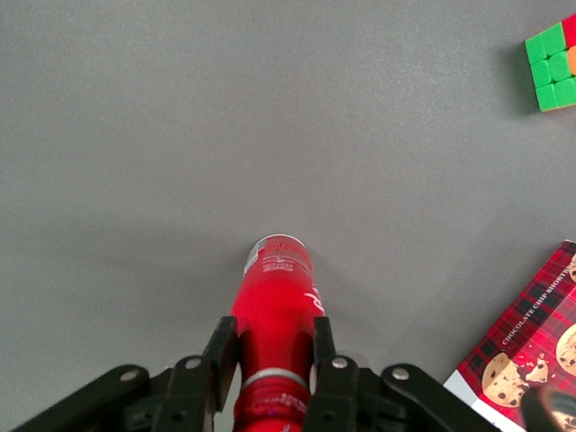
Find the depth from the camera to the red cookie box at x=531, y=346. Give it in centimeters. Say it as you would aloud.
twenty-six centimetres
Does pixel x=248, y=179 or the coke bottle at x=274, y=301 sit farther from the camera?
pixel x=248, y=179
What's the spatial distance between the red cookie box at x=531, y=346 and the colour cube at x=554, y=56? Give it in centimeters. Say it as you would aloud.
twenty-one centimetres
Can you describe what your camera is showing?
My black gripper is around a red bottle-like container on a grey surface, with a box of chocolate chip cookies on the right and a colourful puzzle cube in the top right corner.
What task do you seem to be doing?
I seem to be grasping or placing a red container.
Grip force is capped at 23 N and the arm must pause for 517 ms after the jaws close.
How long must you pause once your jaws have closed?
517 ms
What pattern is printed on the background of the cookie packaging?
A red and black plaid pattern
